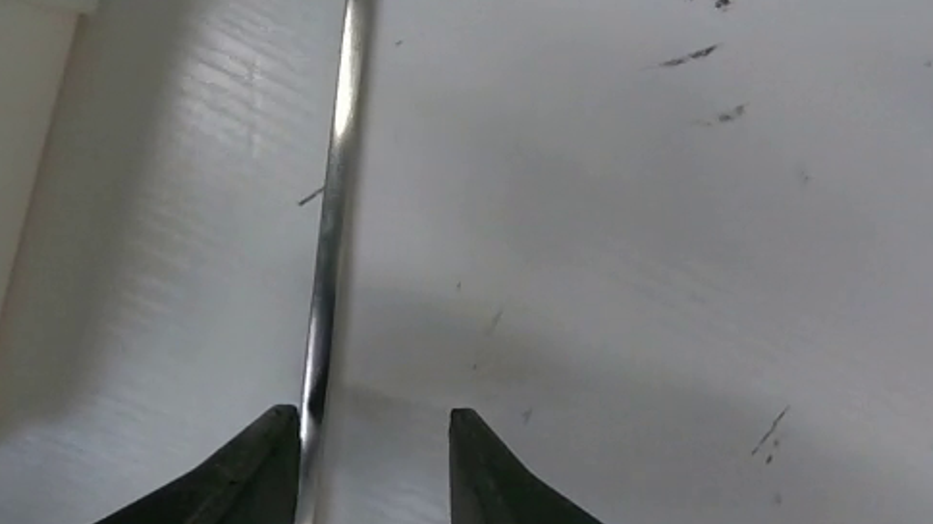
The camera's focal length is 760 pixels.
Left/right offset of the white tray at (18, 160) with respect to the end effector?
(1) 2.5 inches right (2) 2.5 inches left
(2) 2.5 inches left
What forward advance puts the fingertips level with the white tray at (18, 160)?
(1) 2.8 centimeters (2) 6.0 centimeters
(1) 2.8 centimeters
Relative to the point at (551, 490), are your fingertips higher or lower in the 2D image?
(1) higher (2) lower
(1) higher
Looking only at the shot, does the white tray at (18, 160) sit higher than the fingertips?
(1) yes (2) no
(1) yes
